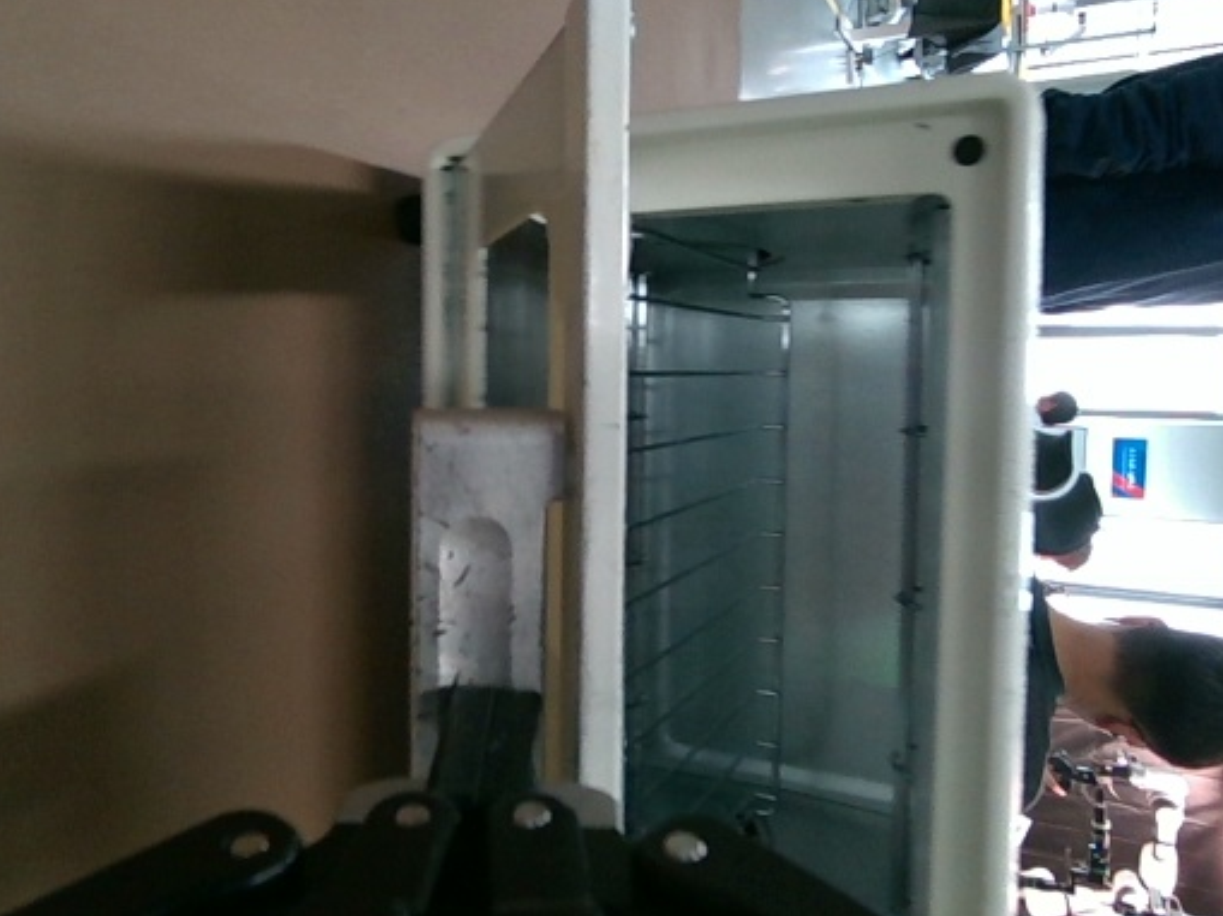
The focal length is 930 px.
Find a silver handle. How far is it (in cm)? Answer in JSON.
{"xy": [484, 527], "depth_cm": 15.9}
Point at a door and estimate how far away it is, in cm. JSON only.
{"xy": [601, 260], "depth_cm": 15.0}
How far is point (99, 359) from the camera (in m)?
0.230
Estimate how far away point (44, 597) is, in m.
0.217
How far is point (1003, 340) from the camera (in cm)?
22.8
